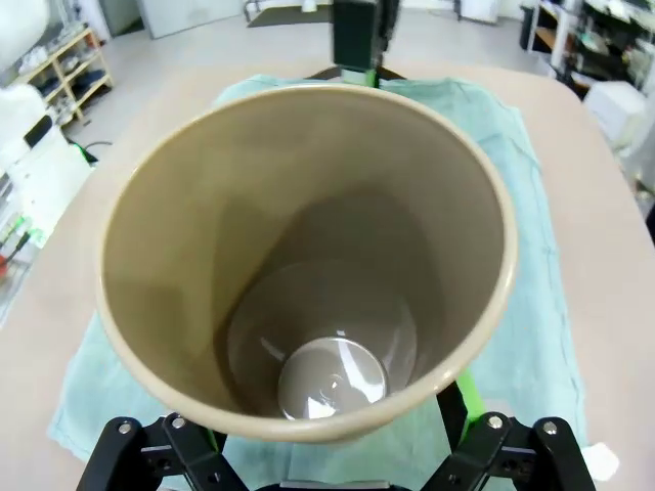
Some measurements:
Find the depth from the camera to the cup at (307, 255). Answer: Around 0.153 meters.
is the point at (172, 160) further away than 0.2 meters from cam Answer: No.
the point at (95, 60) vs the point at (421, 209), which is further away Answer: The point at (95, 60).
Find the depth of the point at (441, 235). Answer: Around 0.117 meters.
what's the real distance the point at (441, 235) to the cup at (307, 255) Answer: Around 0.059 meters.
